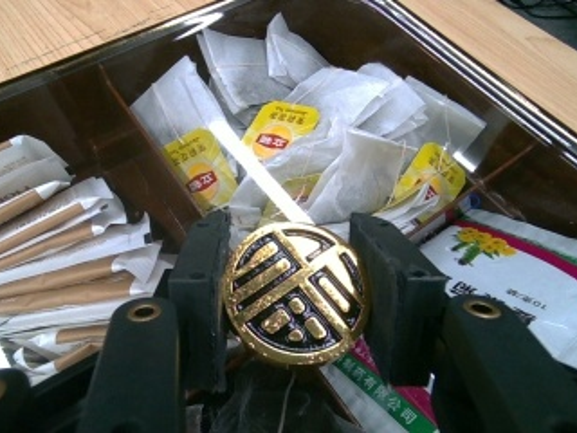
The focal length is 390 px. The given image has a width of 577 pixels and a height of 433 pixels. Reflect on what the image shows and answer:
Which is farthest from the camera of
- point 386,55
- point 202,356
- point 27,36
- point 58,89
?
point 27,36

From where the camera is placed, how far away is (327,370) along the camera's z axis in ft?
0.427

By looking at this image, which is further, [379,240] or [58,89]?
[58,89]

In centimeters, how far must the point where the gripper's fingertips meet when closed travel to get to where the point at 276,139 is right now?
5.7

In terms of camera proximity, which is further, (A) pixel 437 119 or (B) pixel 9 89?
(A) pixel 437 119

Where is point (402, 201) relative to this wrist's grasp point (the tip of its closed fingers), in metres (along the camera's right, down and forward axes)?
(0.041, -0.012, 0.030)

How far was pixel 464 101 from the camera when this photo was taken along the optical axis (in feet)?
0.568

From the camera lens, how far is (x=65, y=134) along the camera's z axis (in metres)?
0.160

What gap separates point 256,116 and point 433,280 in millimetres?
117

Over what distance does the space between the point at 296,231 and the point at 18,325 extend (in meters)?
0.087

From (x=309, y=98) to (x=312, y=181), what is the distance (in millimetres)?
42

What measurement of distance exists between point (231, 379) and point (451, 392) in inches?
2.12

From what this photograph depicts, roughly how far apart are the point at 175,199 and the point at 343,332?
0.094 meters

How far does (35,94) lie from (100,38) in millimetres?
122

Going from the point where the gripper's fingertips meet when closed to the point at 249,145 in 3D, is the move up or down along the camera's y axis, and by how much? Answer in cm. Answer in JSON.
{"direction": "up", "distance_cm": 3.6}

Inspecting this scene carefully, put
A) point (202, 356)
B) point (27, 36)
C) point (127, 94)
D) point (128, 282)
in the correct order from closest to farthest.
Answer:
point (202, 356), point (128, 282), point (127, 94), point (27, 36)

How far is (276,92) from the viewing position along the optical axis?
175 millimetres

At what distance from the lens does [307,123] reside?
0.154 m

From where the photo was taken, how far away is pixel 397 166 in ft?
0.500

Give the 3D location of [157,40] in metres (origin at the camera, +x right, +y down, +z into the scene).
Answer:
(-0.055, -0.074, 0.160)

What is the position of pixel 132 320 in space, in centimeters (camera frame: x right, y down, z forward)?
(-2.5, 1.7, 6.2)

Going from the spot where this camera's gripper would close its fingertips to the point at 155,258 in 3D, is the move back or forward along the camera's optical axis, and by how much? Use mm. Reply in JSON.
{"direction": "forward", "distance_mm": 22}

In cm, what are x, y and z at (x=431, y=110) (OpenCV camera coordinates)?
(6.0, -4.5, 17.1)

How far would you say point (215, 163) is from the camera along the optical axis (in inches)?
6.12

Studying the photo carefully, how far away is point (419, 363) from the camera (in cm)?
7.4

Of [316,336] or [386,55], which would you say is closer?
[316,336]

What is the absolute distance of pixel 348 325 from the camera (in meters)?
0.078
